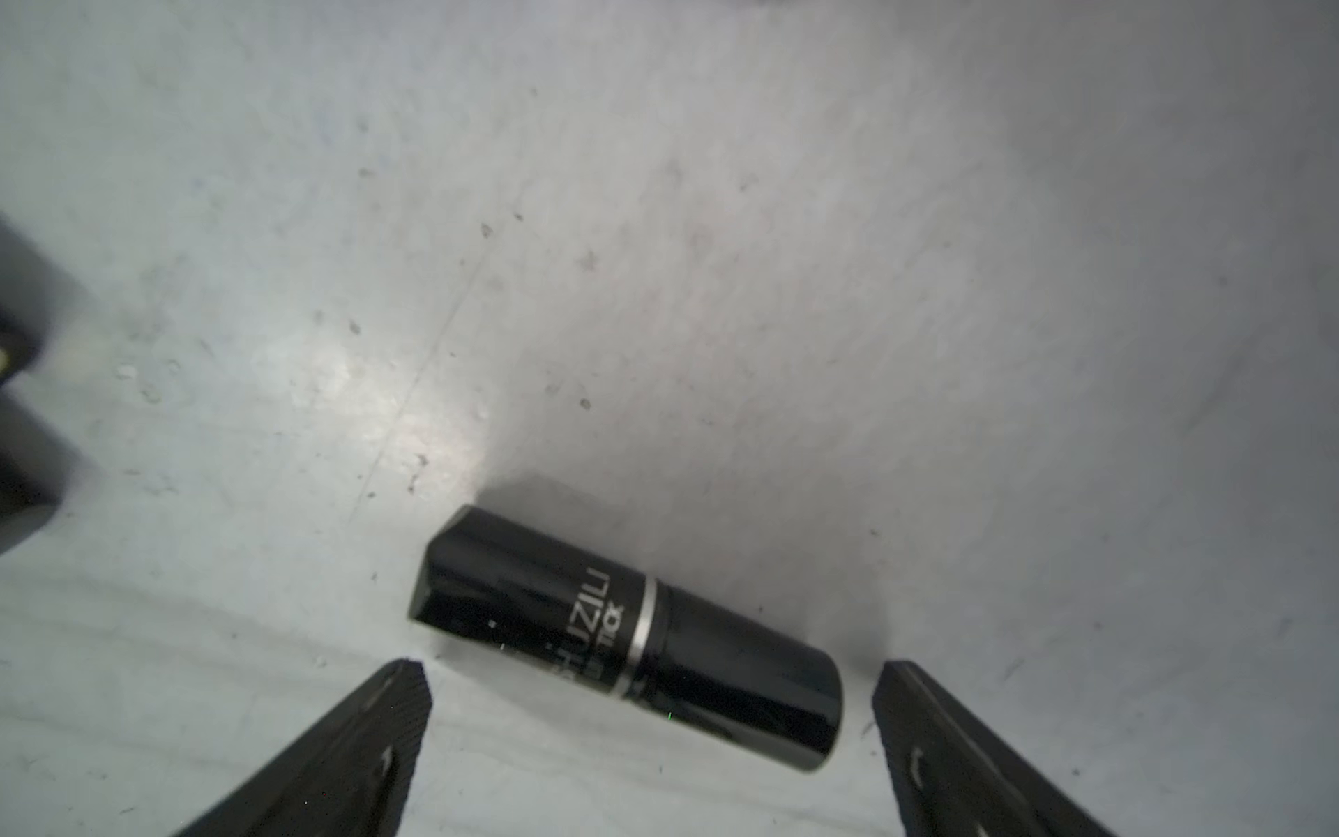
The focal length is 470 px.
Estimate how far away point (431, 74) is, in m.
0.072
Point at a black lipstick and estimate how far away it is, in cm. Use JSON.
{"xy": [509, 588], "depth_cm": 8.0}
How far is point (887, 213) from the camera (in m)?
0.074
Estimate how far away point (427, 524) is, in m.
0.095
